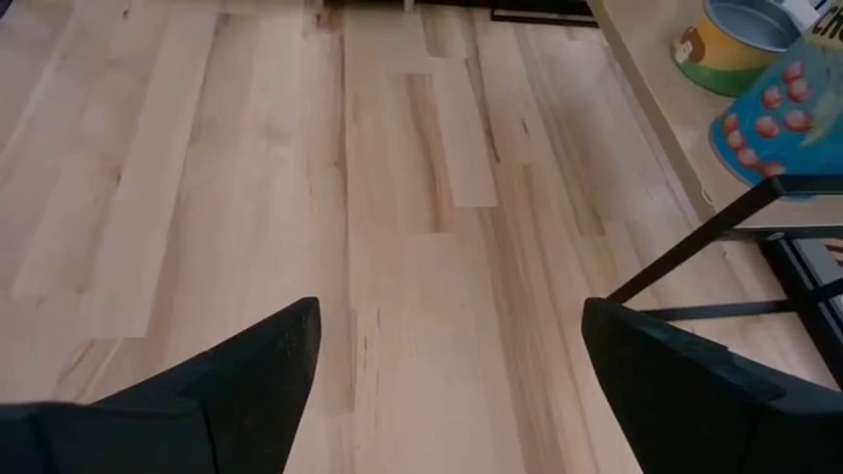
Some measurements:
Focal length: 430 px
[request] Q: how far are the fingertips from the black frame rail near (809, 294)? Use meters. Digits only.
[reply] 0.414
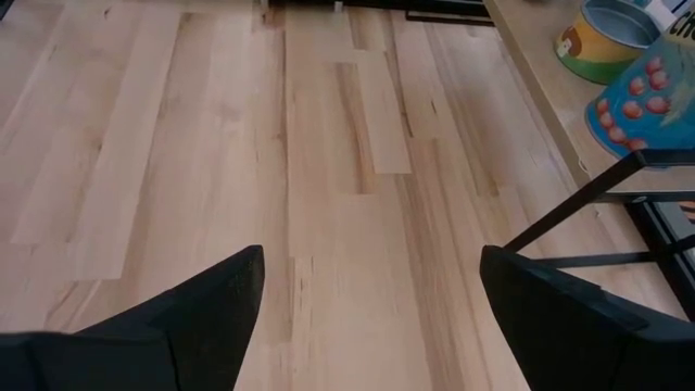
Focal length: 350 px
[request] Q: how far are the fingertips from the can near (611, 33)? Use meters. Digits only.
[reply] 0.273
